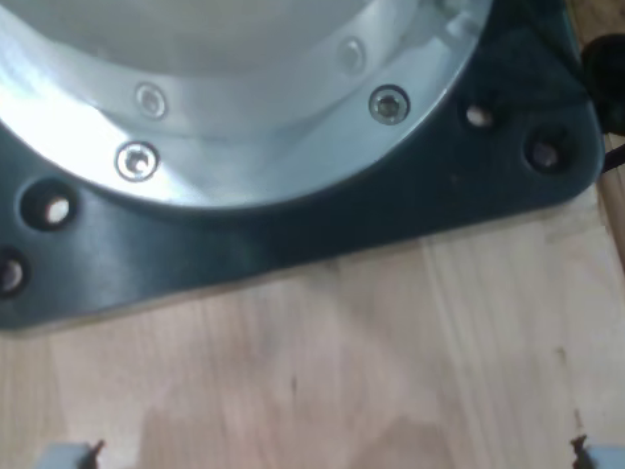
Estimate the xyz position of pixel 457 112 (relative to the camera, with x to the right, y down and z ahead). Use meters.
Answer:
(0.032, -0.027, 0.178)

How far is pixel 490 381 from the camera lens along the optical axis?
17.3 centimetres

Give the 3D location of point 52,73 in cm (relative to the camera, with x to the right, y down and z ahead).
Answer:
(-5.3, -3.3, 17.0)

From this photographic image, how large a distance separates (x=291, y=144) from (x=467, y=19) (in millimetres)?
46

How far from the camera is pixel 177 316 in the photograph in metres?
0.177

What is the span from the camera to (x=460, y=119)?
17.8cm

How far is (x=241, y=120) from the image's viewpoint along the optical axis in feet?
0.540

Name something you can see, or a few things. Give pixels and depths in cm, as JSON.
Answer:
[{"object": "wooden worktop", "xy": [364, 365], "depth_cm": 17.4}, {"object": "black base plate", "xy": [325, 214], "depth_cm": 17.6}]

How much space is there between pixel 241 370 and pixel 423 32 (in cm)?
8.2

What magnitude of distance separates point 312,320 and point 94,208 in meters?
0.053

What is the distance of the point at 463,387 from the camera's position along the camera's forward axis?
17.3 cm

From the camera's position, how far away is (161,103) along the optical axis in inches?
6.43

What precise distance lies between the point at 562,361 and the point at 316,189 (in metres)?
0.065

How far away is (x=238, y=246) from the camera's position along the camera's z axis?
0.576 feet

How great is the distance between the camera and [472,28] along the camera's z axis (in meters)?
0.171

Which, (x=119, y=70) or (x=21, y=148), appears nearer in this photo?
(x=119, y=70)
